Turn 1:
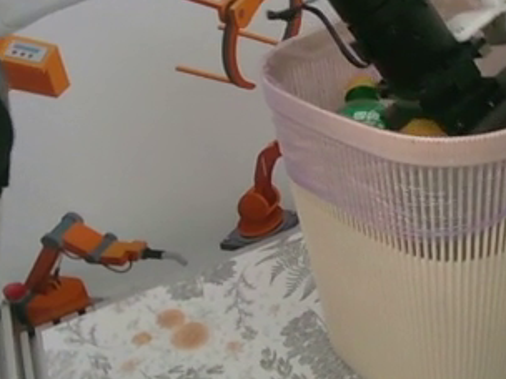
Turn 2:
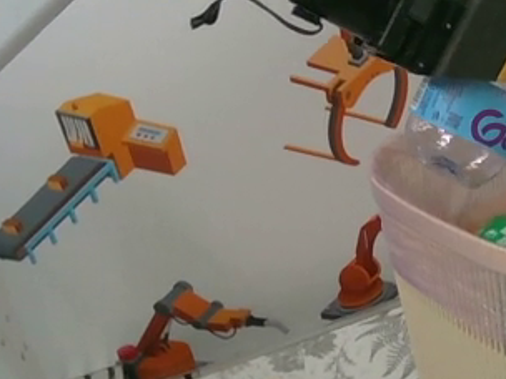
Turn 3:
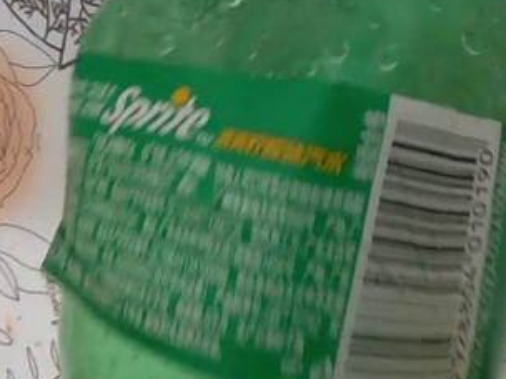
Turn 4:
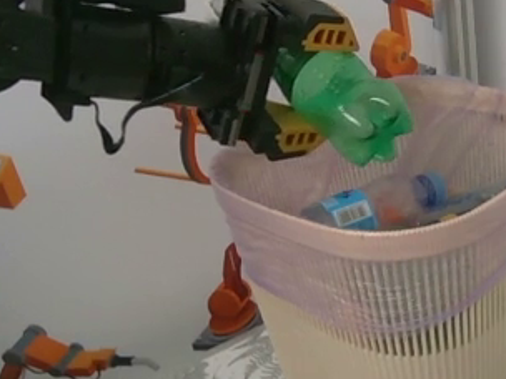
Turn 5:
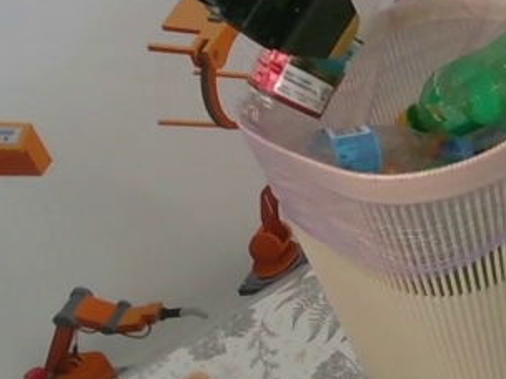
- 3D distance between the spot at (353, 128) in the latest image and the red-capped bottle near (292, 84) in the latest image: 71 mm
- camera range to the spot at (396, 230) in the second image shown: 501 mm
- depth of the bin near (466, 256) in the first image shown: 437 mm
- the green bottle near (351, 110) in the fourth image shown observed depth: 439 mm
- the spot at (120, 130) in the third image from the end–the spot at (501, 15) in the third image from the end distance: 45 mm
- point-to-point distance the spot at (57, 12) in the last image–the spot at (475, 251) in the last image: 475 mm
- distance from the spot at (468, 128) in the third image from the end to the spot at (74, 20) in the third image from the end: 95 mm
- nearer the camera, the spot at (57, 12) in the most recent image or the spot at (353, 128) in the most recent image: The spot at (353, 128) in the most recent image
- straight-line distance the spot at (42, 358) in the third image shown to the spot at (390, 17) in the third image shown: 116 mm
